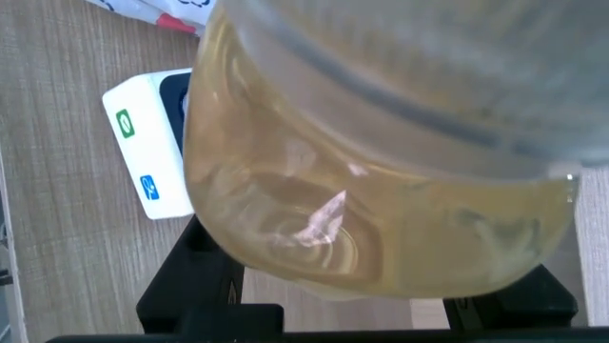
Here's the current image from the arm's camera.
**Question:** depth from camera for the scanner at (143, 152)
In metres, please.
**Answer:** 0.201

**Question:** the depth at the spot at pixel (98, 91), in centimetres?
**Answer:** 21.4

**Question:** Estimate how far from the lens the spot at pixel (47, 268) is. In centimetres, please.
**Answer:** 18.5

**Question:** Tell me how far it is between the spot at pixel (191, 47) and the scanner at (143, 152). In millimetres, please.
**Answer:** 118

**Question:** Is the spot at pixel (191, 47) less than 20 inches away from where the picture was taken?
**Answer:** yep

